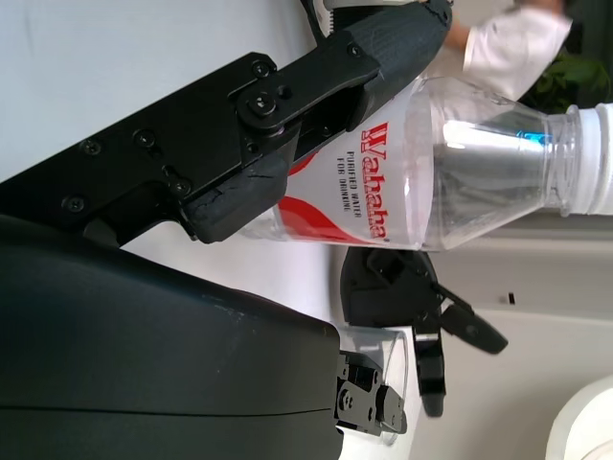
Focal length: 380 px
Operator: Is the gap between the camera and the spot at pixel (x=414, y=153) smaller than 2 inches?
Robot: No.
